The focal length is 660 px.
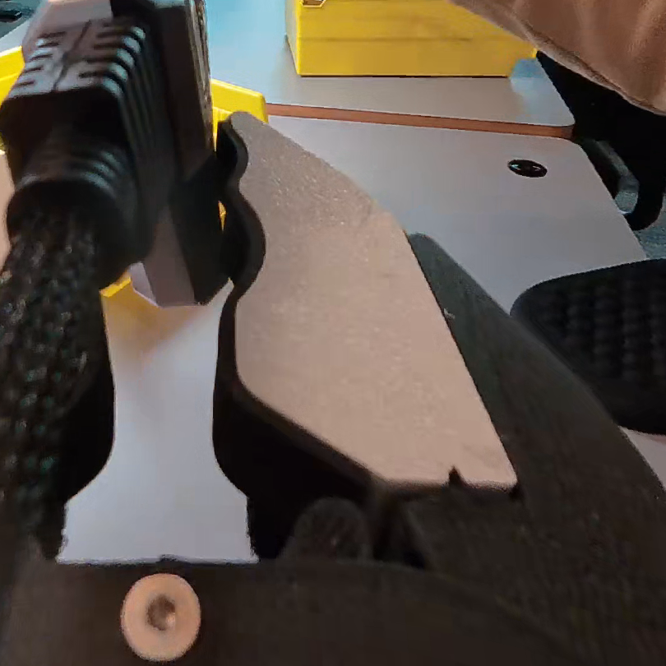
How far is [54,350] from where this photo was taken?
0.067 metres

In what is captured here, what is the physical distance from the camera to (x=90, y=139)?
0.224 ft

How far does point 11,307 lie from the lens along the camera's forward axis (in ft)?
0.210

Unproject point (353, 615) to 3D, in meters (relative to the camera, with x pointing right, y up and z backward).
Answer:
(0.000, -0.020, -0.059)

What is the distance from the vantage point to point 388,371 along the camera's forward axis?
0.267ft

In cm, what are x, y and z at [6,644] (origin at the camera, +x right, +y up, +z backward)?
(-2.4, -2.2, -5.1)

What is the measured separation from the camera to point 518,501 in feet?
0.243

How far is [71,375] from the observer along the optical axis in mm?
70

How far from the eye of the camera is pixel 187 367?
1.500 ft

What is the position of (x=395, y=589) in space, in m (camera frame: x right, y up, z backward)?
(0.003, -0.019, -0.061)

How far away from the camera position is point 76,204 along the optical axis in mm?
66

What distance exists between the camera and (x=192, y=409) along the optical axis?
0.433 metres
